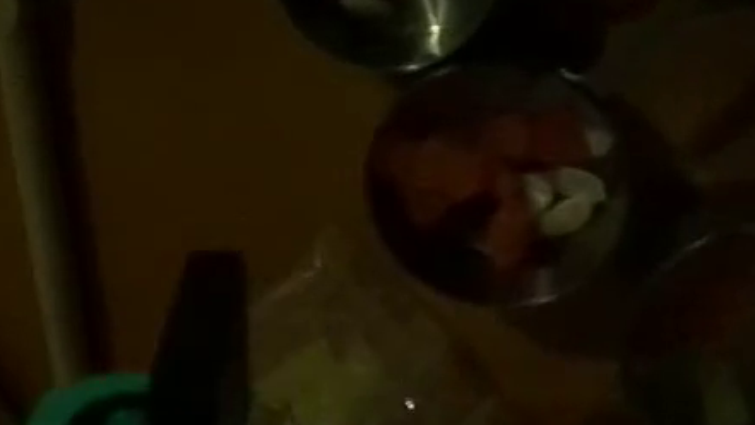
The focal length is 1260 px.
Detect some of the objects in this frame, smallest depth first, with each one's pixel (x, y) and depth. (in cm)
red food piece: [507, 137]; 34.4 cm
red food piece: [432, 177]; 34.5 cm
red food piece: [558, 137]; 34.7 cm
white seed: [567, 216]; 35.8 cm
red food piece: [509, 239]; 36.1 cm

